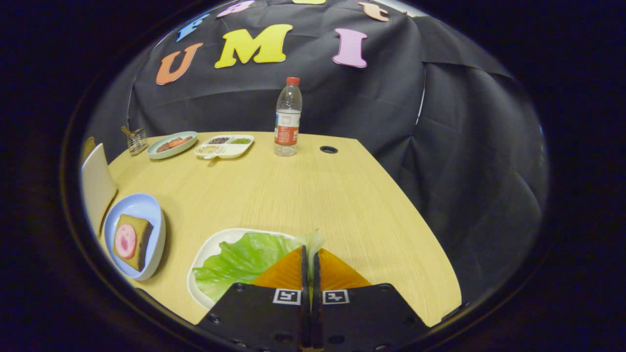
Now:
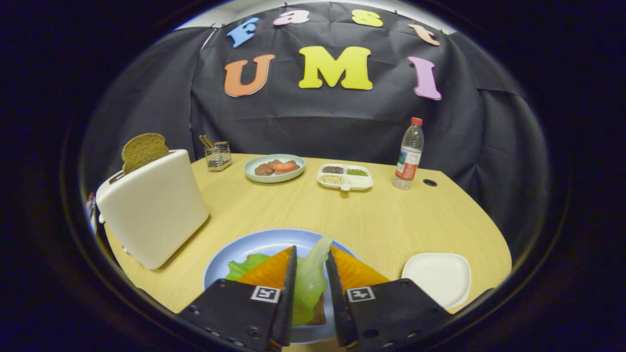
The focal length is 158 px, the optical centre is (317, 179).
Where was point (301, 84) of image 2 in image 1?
[217, 64]
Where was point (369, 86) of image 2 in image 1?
[282, 58]
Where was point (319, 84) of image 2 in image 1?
[233, 63]
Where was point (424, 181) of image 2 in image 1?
[322, 148]
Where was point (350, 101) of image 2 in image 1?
[260, 75]
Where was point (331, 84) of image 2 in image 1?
[244, 61]
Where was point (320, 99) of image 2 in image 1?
[232, 76]
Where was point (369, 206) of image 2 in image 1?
[225, 174]
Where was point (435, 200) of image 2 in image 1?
[321, 167]
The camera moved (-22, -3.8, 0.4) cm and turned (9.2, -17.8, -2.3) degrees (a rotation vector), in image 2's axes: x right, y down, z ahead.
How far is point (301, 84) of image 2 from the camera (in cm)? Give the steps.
Match in image 1: (217, 64)
Lens distortion: too large to triangulate
Estimated depth: about 63.0 cm
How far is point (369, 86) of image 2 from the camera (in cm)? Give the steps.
Match in image 1: (282, 58)
Lens distortion: too large to triangulate
Estimated depth: about 59.3 cm
